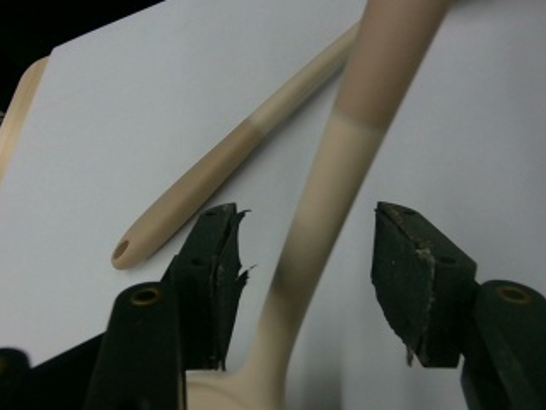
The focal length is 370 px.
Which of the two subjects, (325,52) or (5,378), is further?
(325,52)

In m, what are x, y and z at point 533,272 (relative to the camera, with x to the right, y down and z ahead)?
(0.104, 0.027, 0.146)

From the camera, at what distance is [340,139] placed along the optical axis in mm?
79

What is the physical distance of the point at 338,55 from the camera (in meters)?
0.217

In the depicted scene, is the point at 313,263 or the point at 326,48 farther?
the point at 326,48

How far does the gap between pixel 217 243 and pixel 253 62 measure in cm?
20.7

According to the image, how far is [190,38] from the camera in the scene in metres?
0.304

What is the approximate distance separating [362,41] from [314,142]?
141mm

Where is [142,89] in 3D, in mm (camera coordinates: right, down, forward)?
(-107, -95, 305)

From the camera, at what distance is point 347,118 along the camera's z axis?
77mm

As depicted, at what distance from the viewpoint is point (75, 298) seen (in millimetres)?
247

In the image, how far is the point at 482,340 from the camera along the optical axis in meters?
0.063

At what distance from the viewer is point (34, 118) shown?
1.197ft

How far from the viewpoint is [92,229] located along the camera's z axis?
0.874 ft

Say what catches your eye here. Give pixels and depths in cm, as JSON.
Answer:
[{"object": "spoon", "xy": [326, 205], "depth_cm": 8.6}]

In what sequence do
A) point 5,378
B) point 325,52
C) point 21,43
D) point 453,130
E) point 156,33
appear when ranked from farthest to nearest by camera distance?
1. point 21,43
2. point 156,33
3. point 325,52
4. point 453,130
5. point 5,378

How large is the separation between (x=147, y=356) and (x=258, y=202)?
0.161m

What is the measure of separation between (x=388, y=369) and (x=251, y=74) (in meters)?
0.200
